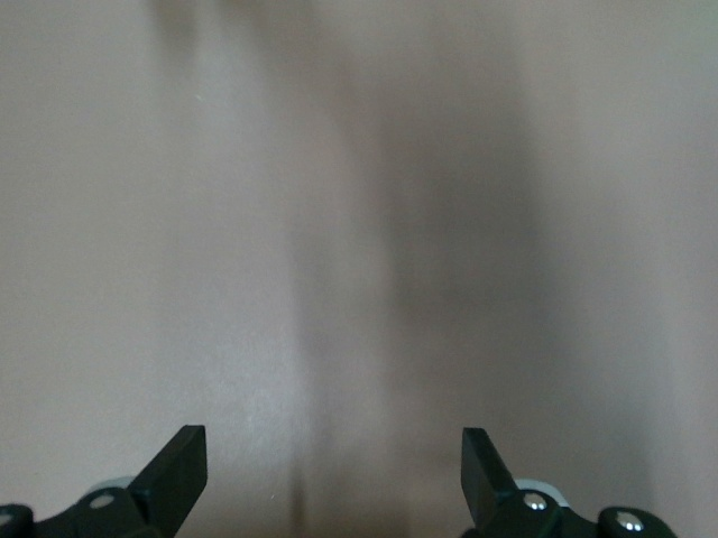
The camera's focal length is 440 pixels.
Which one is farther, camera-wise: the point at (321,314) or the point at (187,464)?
point at (321,314)
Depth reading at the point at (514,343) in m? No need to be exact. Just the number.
0.33
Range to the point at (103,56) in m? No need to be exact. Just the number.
0.34
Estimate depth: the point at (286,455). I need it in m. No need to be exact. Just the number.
0.31
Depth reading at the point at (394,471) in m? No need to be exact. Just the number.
0.32
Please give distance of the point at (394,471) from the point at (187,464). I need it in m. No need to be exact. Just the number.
0.21
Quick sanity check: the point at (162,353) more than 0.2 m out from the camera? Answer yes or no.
yes
